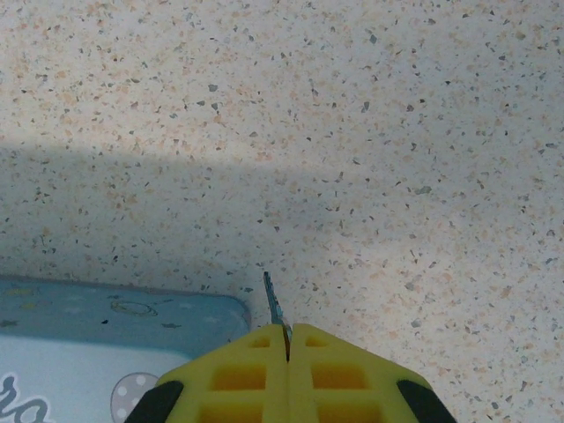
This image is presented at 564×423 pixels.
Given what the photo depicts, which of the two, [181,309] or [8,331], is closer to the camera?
[8,331]

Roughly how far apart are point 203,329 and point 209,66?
0.393 ft

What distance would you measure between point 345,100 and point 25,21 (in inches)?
6.28

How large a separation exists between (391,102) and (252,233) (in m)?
0.088

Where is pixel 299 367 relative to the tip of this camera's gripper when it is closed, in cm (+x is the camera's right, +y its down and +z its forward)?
(0.2, -0.4, -2.4)

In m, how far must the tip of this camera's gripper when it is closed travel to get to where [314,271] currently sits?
0.067

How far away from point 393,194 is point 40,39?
185mm

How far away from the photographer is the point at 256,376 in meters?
0.072

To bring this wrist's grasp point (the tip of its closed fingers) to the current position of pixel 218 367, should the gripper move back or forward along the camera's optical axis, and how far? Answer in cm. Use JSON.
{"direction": "back", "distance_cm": 2.2}

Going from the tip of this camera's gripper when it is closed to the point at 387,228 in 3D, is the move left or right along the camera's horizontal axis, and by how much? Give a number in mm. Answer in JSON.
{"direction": "right", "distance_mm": 46}

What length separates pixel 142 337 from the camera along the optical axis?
9.0 centimetres

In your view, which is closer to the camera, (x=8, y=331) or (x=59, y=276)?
(x=8, y=331)

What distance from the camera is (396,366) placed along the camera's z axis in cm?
6.9

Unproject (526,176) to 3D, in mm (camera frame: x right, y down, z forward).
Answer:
(111, -18, 156)

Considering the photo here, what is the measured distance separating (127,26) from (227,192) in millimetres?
94

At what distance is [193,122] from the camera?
0.162 m

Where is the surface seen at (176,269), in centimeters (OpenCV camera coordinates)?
(-5.0, 2.5, 16.1)

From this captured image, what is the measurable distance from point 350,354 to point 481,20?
0.166 meters

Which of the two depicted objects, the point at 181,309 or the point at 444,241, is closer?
the point at 181,309

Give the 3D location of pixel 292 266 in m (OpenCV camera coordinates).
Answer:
(0.004, 0.024, 0.159)

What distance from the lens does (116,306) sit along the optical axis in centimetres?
11.7

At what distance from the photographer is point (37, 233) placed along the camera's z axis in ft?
0.537

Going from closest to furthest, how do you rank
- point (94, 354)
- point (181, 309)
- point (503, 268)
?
point (94, 354)
point (181, 309)
point (503, 268)

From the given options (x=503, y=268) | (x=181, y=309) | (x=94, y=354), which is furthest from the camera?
(x=503, y=268)

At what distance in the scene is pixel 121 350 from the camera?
0.278 ft

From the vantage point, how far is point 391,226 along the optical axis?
15.8 centimetres

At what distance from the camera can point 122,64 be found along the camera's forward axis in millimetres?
164
